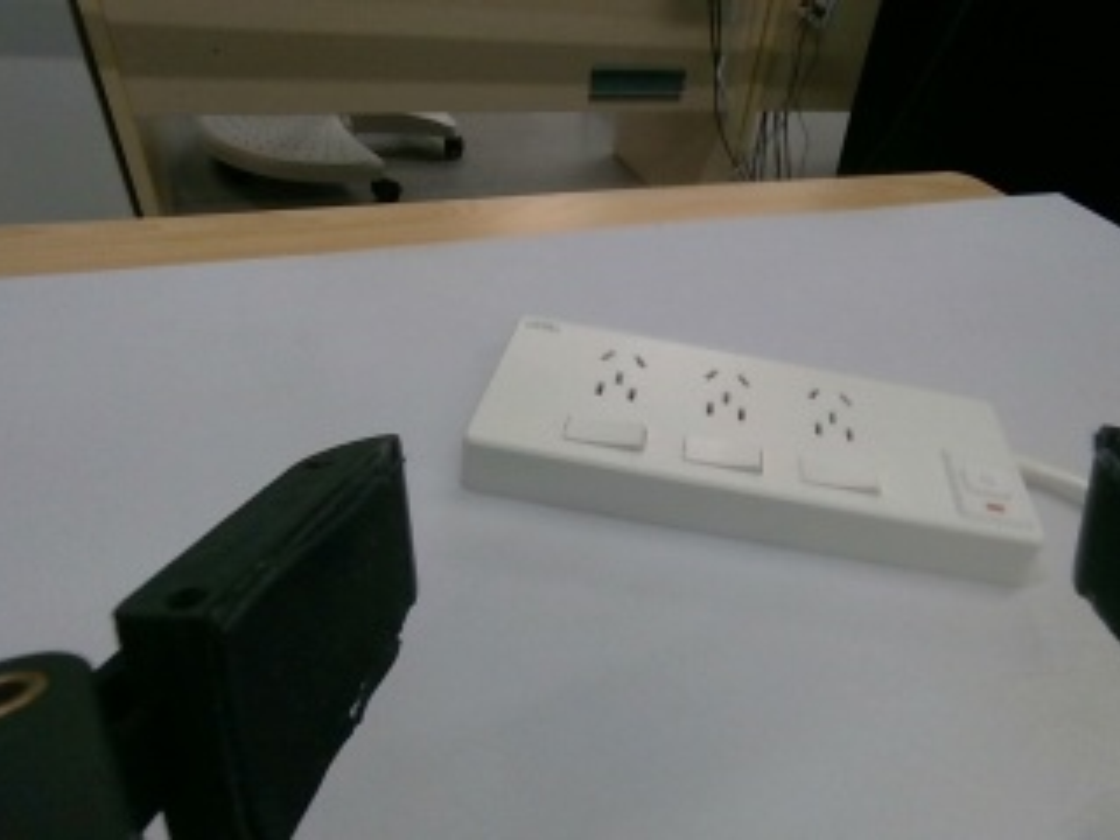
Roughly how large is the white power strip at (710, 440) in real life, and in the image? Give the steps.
True size: about 21.0 cm
Endpoints: (484, 399), (1028, 500)
Size in pixels = sqrt((1028 - 484)^2 + (500 - 399)^2) = 553 px
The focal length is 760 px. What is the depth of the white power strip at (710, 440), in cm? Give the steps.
Distance = focal length * true size / size in pixels = 760 * 21.0 / 553 = 28.9 cm
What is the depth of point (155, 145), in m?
1.311
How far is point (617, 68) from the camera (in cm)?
150.5
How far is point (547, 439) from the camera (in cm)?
27.5
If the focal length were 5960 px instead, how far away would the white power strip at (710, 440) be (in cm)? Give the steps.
Distance = focal length * true size / size in pixels = 5960 * 21.0 / 553 = 226.3 cm
